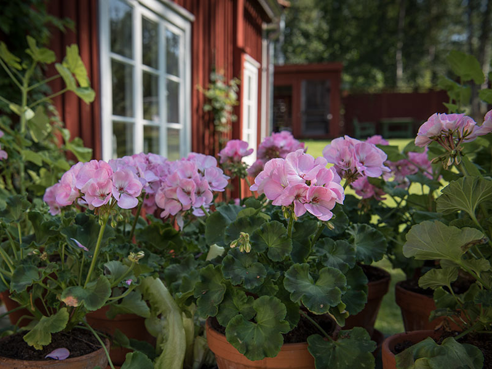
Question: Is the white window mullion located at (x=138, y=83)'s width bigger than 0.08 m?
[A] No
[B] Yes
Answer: [A]

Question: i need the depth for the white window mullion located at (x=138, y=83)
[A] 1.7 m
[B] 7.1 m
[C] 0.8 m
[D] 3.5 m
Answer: [D]

